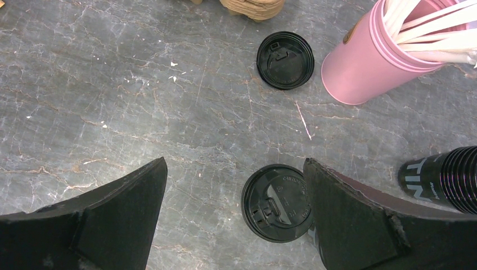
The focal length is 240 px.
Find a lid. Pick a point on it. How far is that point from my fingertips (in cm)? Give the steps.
Where the fingertips would meet: pixel (234, 163), depth ≈ 15.0 cm
Lid: pixel (275, 205), depth ≈ 27.5 cm
Forward = object depth − fingertip depth = 27.5 − 15.0 = 12.5 cm
Right of the fingertips ≈ 4.5 cm
Down from the fingertips ≈ 6.2 cm
Total distance = √(forward² + right² + down²) = √(12.5² + 4.5² + 6.2²) = 14.7 cm
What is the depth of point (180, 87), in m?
0.390
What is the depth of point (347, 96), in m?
0.392
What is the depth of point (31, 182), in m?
0.346
